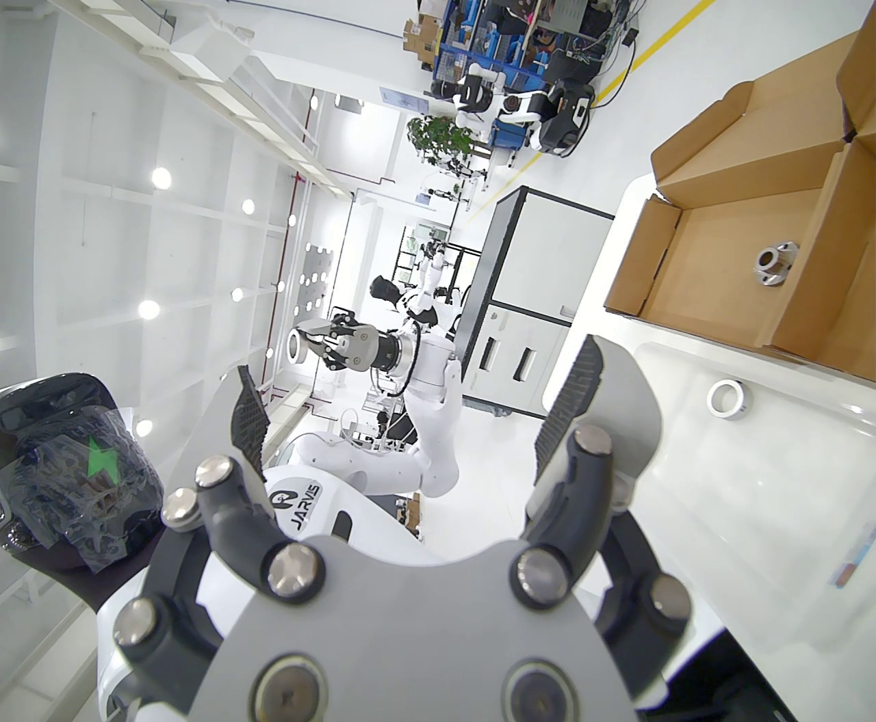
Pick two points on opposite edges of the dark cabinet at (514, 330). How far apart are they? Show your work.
Real size ≈ 76.6 cm
Endpoints: (489, 406), (559, 197)
Apparent size = sqrt((559 - 489)^2 + (406 - 197)^2) = 220 px
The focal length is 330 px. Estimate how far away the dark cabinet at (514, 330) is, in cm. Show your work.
Distance from the camera = focal length * real size / apparent size = 330 * 76.6 / 220 = 114.9 cm
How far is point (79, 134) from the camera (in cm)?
241.3
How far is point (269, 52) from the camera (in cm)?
325.5
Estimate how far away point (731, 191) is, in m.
0.433
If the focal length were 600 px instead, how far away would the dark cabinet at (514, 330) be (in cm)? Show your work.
Distance from the camera = focal length * real size / apparent size = 600 * 76.6 / 220 = 208.9 cm
